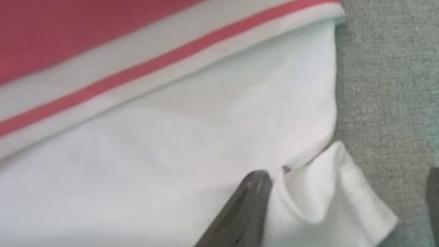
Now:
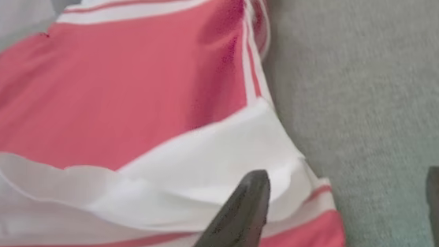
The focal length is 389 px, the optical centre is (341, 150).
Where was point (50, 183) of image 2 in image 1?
moved
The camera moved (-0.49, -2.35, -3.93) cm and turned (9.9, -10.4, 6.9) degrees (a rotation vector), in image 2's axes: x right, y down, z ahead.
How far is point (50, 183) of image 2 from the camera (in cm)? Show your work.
In image 1: it moved, so can't triangulate
Depth by eye ≈ 13.5 cm
